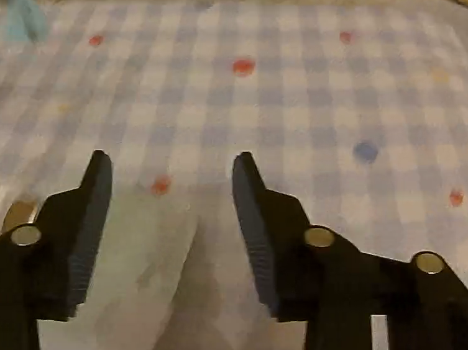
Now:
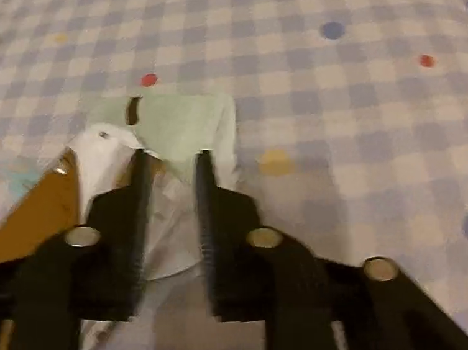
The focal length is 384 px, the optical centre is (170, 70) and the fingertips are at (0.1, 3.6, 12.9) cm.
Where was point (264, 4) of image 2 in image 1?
[294, 107]
